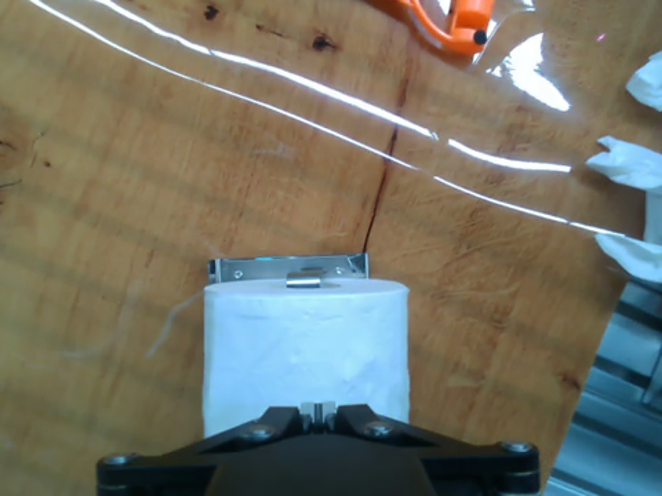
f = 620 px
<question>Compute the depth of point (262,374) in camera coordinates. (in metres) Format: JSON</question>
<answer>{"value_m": 0.287}</answer>
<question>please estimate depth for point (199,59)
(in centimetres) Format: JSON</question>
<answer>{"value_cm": 39.9}</answer>
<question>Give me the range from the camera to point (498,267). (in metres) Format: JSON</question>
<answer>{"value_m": 0.411}</answer>
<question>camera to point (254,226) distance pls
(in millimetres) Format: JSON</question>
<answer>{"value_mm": 402}</answer>
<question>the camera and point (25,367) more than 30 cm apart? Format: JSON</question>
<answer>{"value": true}</answer>
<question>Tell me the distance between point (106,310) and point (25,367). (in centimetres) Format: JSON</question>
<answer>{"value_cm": 6.0}</answer>
